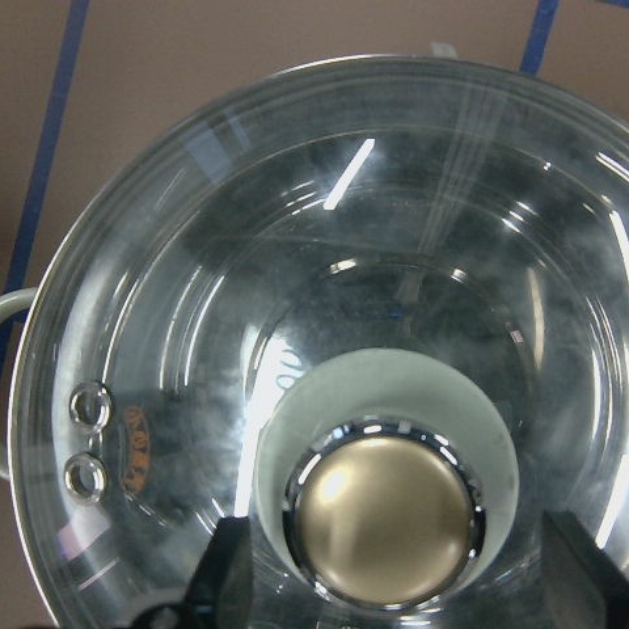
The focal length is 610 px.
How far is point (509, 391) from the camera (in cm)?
27.0
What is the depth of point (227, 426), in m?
0.237
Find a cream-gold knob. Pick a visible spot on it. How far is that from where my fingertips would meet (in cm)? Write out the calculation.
Where the fingertips would meet: pixel (393, 538), depth: about 16.0 cm
Cream-gold knob: pixel (384, 507), depth: about 13.2 cm
Ahead = object depth - fingertip depth = 13.2 - 16.0 = -2.8 cm
Right of the fingertips: about -0.4 cm
Down from the fingertips: about -1.7 cm
Straight-line distance = sqrt(ahead^2 + right^2 + down^2) = sqrt((-2.8)^2 + (-0.4)^2 + (-1.7)^2) = 3.3 cm
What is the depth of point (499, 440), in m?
0.158
